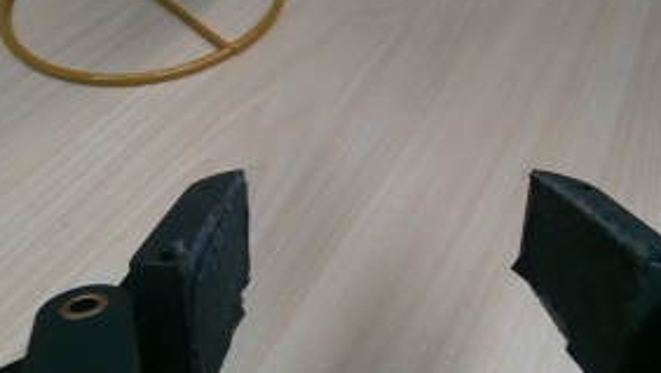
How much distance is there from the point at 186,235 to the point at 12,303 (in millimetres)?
147

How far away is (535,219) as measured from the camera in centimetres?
10.1

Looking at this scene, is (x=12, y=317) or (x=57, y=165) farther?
(x=57, y=165)

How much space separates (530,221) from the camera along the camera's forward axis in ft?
0.343

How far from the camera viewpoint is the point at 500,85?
25.6 centimetres

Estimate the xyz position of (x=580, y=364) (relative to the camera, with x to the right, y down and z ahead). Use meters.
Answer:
(0.042, 0.030, 0.084)

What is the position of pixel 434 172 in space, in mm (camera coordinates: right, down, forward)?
(46, -6, 223)

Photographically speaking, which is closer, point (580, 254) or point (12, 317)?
point (580, 254)

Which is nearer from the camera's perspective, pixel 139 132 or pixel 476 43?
pixel 139 132

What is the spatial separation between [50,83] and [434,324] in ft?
0.705

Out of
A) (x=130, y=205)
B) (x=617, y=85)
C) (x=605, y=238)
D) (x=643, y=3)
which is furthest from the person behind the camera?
(x=643, y=3)

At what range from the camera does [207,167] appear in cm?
22.3

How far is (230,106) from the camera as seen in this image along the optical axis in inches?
9.63

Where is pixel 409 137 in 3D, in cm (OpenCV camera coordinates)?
(3.6, -2.3, 23.4)

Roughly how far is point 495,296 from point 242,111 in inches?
5.50

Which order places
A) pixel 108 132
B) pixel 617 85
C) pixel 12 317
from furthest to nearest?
1. pixel 617 85
2. pixel 108 132
3. pixel 12 317

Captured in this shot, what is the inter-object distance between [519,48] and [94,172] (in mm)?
223

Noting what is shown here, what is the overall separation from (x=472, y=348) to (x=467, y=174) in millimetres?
77

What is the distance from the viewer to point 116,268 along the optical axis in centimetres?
19.4

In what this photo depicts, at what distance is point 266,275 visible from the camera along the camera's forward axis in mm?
193

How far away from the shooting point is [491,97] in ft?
0.823

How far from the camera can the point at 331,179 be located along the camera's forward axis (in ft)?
0.721

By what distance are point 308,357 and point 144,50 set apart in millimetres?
183
